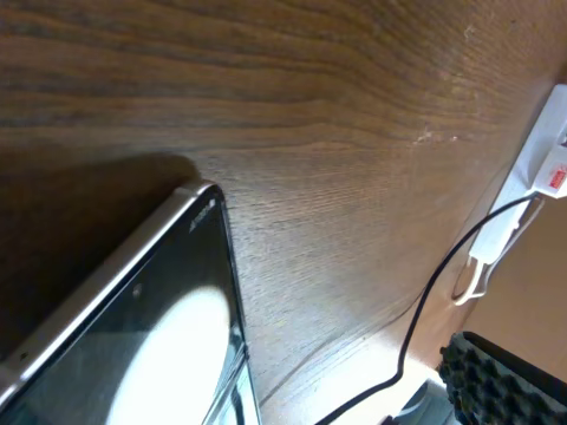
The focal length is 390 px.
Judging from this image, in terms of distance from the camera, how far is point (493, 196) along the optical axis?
416mm

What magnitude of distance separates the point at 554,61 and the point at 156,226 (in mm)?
394

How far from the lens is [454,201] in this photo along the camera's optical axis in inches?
12.04

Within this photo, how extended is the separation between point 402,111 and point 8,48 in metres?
0.148

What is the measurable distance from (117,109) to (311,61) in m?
0.060

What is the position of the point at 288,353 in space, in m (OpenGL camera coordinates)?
(0.003, -0.075, -0.202)

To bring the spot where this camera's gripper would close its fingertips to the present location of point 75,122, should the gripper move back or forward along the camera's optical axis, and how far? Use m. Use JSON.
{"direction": "back", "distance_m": 0.022}

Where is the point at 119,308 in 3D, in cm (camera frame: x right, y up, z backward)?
(-3.6, -2.1, -8.4)

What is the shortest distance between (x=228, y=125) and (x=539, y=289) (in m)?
0.870

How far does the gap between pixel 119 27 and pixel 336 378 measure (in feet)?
0.920

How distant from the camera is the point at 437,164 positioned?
9.35 inches

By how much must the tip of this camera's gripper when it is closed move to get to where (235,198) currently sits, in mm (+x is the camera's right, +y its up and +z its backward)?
(-11, 38, -22)

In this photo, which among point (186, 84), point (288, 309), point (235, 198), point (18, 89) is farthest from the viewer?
point (288, 309)

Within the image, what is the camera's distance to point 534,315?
2.571ft

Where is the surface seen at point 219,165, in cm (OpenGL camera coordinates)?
(-1.8, 1.3, -10.6)

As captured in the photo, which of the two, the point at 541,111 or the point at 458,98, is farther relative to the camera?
the point at 541,111

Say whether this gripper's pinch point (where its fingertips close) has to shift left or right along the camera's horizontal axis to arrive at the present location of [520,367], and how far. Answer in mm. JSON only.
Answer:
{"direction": "right", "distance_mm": 49}

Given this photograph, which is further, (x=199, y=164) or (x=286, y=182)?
(x=286, y=182)

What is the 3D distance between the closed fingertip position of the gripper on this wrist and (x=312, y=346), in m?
0.136

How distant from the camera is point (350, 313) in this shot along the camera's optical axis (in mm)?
246

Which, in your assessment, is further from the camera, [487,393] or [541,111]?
[541,111]

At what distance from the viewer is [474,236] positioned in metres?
0.449

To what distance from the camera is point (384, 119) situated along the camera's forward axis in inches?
6.40

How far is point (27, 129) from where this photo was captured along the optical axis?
0.068m

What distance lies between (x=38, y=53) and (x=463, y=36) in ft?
0.600

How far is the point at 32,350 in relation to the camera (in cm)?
7.5

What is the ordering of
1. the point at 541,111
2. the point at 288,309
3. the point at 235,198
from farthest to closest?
the point at 541,111
the point at 288,309
the point at 235,198
